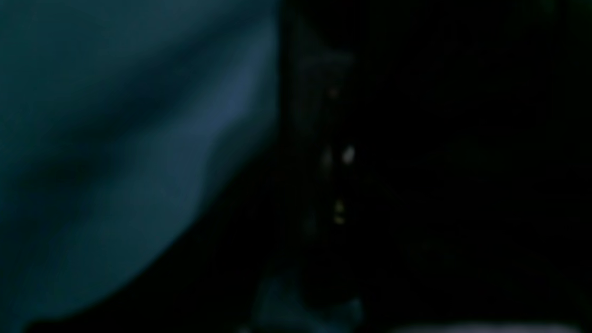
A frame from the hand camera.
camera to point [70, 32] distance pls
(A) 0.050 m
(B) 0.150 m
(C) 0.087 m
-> C
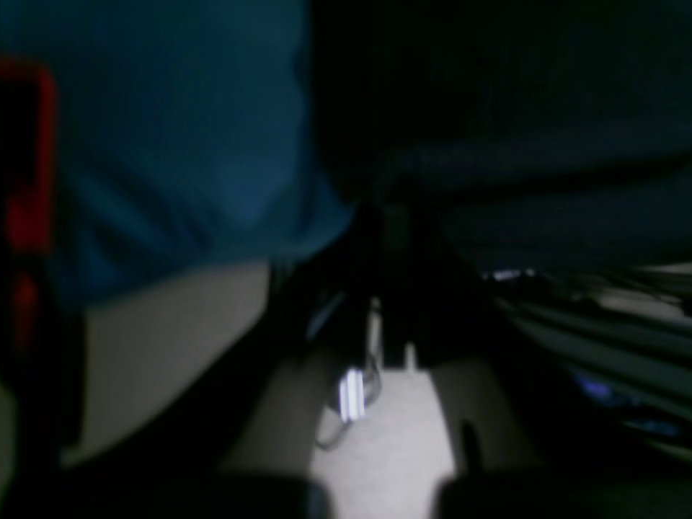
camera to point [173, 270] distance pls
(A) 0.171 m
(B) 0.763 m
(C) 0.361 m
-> A
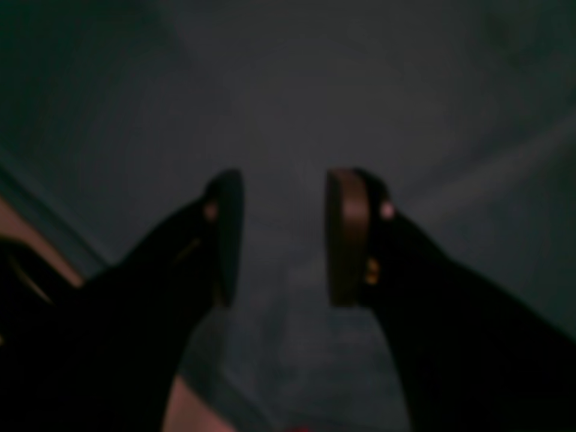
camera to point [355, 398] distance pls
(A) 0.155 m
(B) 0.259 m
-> B
